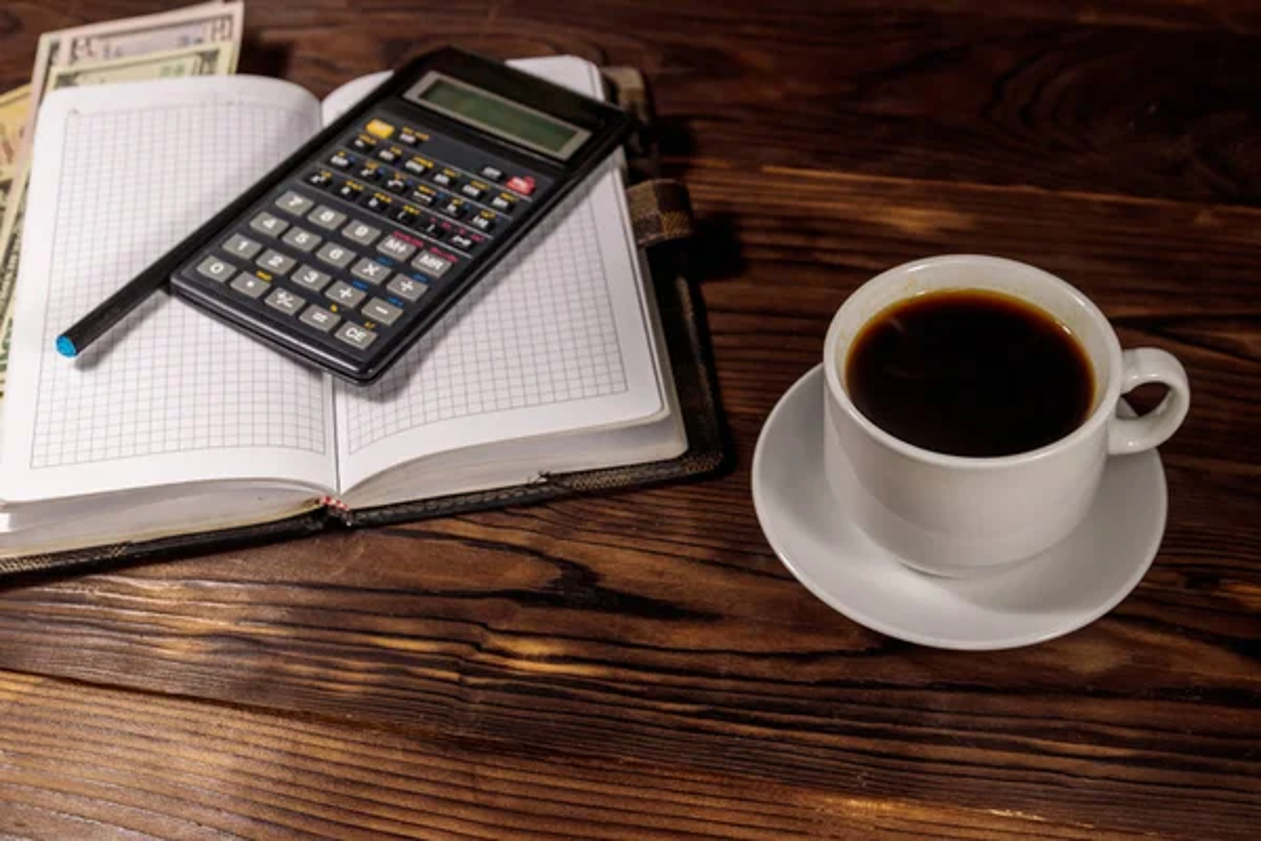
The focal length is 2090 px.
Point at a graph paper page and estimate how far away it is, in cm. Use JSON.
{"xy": [524, 337], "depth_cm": 65.2}
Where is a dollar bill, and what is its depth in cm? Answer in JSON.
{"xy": [148, 68], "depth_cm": 76.2}
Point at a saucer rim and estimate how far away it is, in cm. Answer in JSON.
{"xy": [944, 583], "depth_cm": 60.0}
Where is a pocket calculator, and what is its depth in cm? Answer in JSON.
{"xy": [394, 209], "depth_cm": 68.2}
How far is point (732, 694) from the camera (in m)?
0.598
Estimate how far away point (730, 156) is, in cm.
73.5
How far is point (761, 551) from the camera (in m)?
0.626
